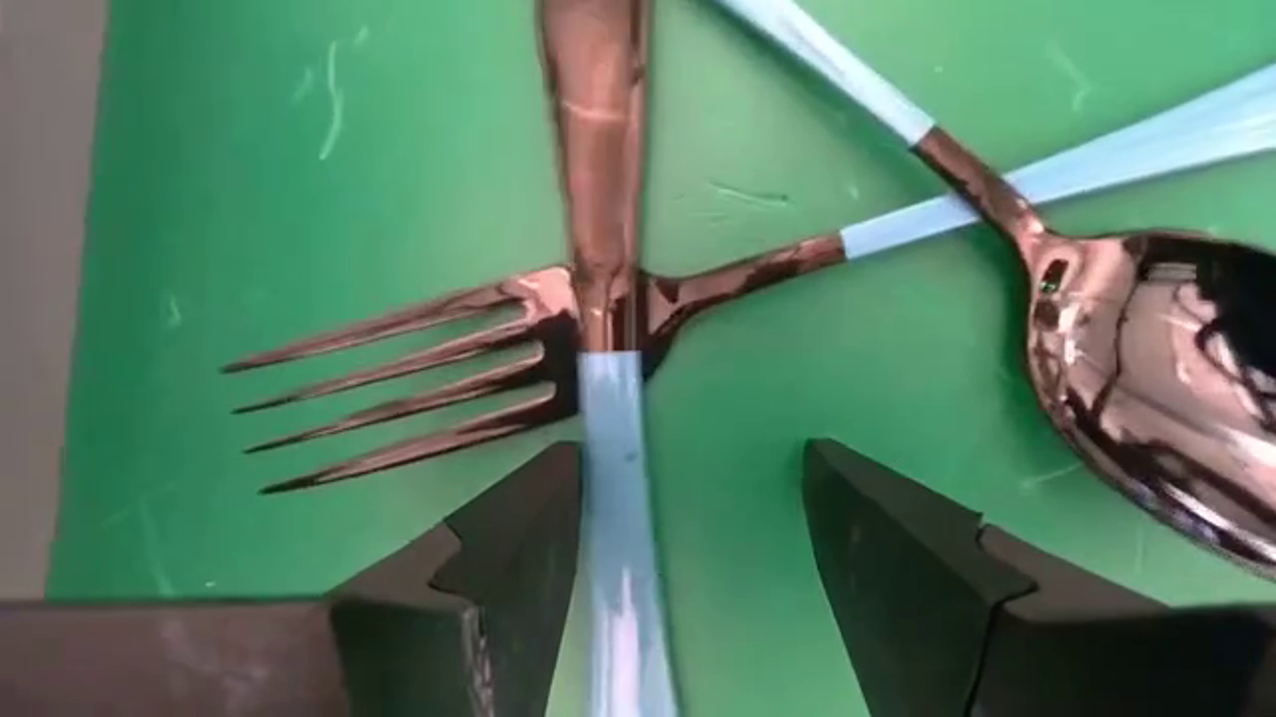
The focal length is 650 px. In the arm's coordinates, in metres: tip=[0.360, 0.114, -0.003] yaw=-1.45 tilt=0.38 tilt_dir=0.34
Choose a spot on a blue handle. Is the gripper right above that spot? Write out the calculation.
Blue handle: at (621, 538)
Spot straight below the gripper: (703, 478)
Offset right in the image ≈ -0.013 m
Offset up in the image ≈ -0.009 m
Image right, in the arm's axes = (cos(yaw), sin(yaw)) = (cos(-1.45), sin(-1.45)) = (0.121, -0.993)
Image up, in the arm's axes = (-sin(yaw), cos(yaw)) = (0.993, 0.121)
Move = offset right × image right + offset up × image up = -0.013 × (0.121, -0.993) + (-0.009) × (0.993, 0.121) = (-0.011, 0.012) m
Target = tip + move = (0.360, 0.114) + (-0.011, 0.012) = (0.349, 0.126) m
Distance to move = √((-0.011)² + 0.012²) = 0.016 m
Lined up (within 0.02 m)? 0.016 < 0.02, so yes
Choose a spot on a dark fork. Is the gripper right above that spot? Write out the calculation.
Dark fork: at (557, 303)
Spot straight below the gripper: (703, 478)
Offset right in the image ≈ -0.024 m
Offset up in the image ≈ 0.029 m
Image right, in the arm's axes = (cos(yaw), sin(yaw)) = (cos(-1.45), sin(-1.45)) = (0.121, -0.993)
Image up, in the arm's axes = (-sin(yaw), cos(yaw)) = (0.993, 0.121)
Move = offset right × image right + offset up × image up = -0.024 × (0.121, -0.993) + 0.029 × (0.993, 0.121) = (0.026, 0.027) m
Target = tip + move = (0.360, 0.114) + (0.026, 0.027) = (0.386, 0.141) m
Distance to move = √(0.026² + 0.027²) = 0.037 m
Lined up (within 0.02 m)? 0.037 ≥ 0.02, so no
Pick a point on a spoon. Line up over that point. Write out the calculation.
Spoon: at (1145, 379)
Spot straight below the gripper: (703, 478)
Offset right in the image ≈ 0.062 m
Offset up in the image ≈ 0.016 m
Image right, in the arm's axes = (cos(yaw), sin(yaw)) = (cos(-1.45), sin(-1.45)) = (0.121, -0.993)
Image up, in the arm's axes = (-sin(yaw), cos(yaw)) = (0.993, 0.121)
Move = offset right × image right + offset up × image up = 0.062 × (0.121, -0.993) + 0.016 × (0.993, 0.121) = (0.023, -0.060) m
Target = tip + move = (0.360, 0.114) + (0.023, -0.060) = (0.383, 0.054) m
Distance to move = √(0.023² + (-0.060)²) = 0.064 m
Lined up before moving (within 0.02 m)? 0.064 ≥ 0.02, so no
